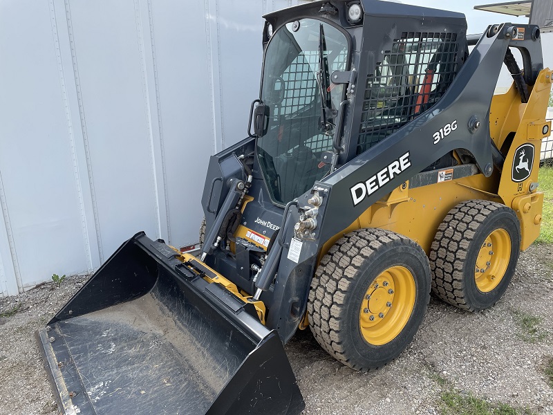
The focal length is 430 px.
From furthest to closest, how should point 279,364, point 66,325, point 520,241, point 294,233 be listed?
point 520,241, point 66,325, point 294,233, point 279,364

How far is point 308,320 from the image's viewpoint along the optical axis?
2.64m

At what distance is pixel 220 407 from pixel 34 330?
214cm

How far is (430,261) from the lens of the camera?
3357 millimetres

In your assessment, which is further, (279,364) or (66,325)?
(66,325)

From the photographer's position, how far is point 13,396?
8.75 feet

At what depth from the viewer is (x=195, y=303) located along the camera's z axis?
2.82 meters

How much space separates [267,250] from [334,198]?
0.62 meters

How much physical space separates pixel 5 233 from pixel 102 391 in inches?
81.2

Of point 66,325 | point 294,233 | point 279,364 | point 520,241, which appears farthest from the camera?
point 520,241

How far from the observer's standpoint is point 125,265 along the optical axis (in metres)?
3.28

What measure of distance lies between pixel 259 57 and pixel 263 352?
360 centimetres

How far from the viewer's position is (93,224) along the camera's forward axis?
4.08 meters

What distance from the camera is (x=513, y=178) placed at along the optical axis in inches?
144

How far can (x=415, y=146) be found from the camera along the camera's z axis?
277 cm

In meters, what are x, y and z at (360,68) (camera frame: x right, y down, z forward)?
(0.50, -0.82, 2.55)

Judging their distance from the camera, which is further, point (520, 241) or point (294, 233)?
point (520, 241)

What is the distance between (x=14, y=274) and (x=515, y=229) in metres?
4.35

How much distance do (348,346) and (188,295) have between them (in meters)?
1.09

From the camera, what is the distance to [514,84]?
11.9 ft

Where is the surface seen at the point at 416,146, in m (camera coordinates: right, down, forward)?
(0.91, -0.40, 2.78)

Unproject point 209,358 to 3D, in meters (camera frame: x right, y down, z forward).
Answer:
(-0.41, 0.91, 2.58)

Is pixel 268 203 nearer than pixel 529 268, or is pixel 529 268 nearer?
pixel 268 203
